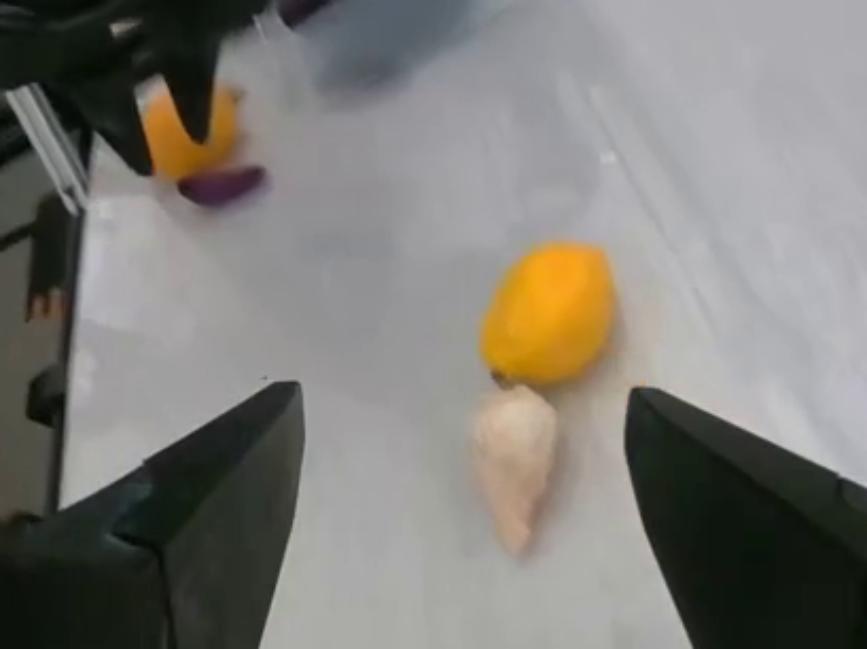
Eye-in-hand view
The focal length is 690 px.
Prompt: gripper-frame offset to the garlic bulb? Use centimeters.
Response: 3.1 cm right, 9.9 cm down, 12.9 cm forward.

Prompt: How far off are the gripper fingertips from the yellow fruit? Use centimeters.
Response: About 17.7 cm.

